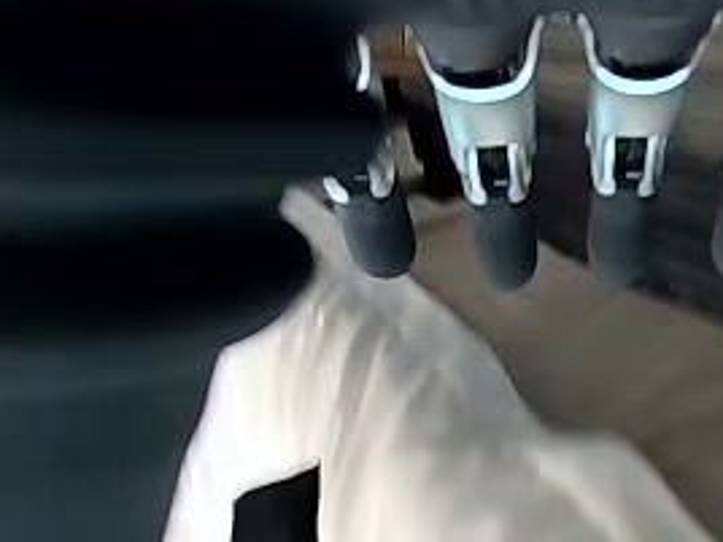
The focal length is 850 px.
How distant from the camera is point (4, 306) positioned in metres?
0.066

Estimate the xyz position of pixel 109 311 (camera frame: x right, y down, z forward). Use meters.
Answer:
(-0.019, 0.003, 0.069)

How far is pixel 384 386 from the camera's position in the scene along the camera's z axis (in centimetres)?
50.2

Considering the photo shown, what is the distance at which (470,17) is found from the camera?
0.278 feet

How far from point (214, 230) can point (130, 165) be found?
0.010m

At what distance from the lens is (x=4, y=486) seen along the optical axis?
0.250ft

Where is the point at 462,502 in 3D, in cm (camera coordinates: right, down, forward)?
(4.7, 11.0, 38.8)

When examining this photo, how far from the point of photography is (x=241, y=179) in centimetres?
7.0

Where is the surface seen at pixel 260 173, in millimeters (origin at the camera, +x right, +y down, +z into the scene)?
(-8, -7, 70)

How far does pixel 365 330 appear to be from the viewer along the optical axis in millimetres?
565

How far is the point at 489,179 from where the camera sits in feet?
0.504

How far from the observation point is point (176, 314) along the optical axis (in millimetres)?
71

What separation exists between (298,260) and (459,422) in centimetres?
37.9

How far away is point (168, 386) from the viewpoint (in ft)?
0.250
